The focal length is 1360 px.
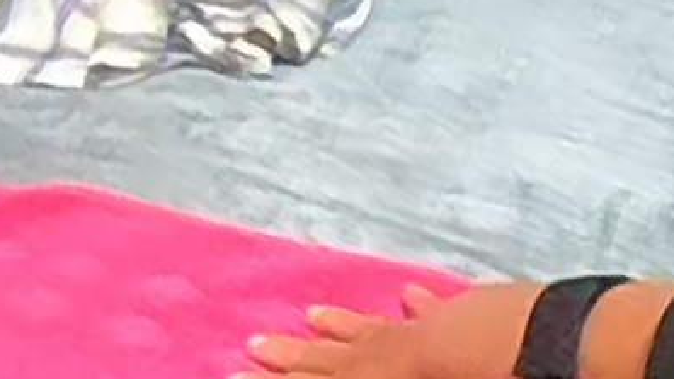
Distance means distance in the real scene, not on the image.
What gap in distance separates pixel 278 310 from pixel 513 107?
0.651 feet

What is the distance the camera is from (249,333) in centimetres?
66.4

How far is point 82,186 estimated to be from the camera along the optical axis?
0.765m

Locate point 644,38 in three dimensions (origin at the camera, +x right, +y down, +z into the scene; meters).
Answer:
(0.188, -0.093, 0.822)

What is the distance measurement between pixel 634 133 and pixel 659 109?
0.031m

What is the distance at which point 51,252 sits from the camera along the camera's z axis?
2.385 ft

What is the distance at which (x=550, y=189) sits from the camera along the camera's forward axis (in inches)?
28.02

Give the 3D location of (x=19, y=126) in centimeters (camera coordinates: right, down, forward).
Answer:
(-19.2, -3.8, 82.9)

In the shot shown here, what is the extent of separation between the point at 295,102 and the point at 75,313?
20.0 cm

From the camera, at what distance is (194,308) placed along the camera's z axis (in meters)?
0.677

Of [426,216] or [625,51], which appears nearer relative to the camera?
[426,216]

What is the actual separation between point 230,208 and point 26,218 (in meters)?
0.115

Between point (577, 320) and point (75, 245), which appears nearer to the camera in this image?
point (577, 320)

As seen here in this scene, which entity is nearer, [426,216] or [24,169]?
[426,216]

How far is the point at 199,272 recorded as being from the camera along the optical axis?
69.3cm

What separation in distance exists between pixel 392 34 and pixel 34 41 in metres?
0.234

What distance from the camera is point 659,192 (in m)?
0.704

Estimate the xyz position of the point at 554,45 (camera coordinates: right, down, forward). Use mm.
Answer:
(134, -90, 834)

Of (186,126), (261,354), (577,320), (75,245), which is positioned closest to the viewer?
(577,320)

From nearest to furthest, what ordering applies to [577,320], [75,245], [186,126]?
1. [577,320]
2. [75,245]
3. [186,126]

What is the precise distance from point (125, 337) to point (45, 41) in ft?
0.976

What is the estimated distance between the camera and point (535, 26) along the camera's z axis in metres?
0.856

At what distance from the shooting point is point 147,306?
0.680 meters
